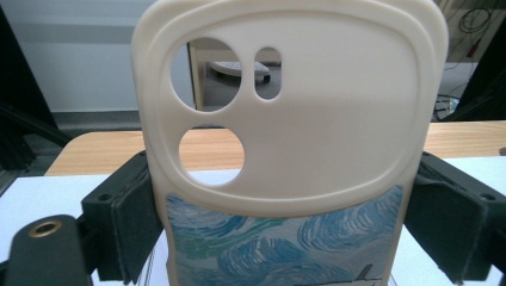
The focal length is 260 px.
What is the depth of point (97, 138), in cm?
31.2
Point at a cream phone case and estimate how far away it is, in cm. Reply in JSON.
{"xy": [287, 137], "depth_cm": 6.9}
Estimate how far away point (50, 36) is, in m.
1.08
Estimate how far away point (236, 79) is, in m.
1.84
